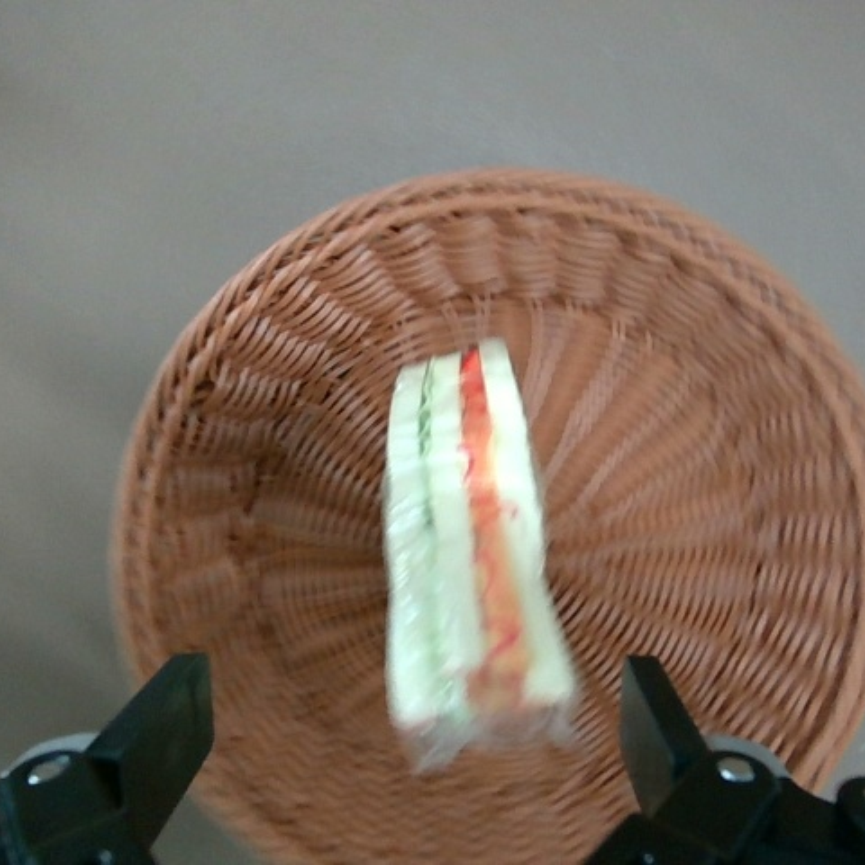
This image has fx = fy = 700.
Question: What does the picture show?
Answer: A plastic-wrapped sandwich lies in a round brown woven basket on a grey surface, with two black gripper fingers at the bottom edge.

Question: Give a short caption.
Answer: A wrapped sandwich in a round wicker basket, seen from above.

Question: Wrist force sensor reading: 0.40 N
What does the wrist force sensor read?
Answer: The wrist force sensor reads 0.40 N.

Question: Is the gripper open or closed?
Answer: It is open.

Question: With the gripper opened to 1.5 in, will the sandwich near (x=473, y=541) fit between the fingers?
Answer: no

Question: For the sandwich near (x=473, y=541) and the basket near (x=253, y=469), which is farther from the camera?
Answer: the basket

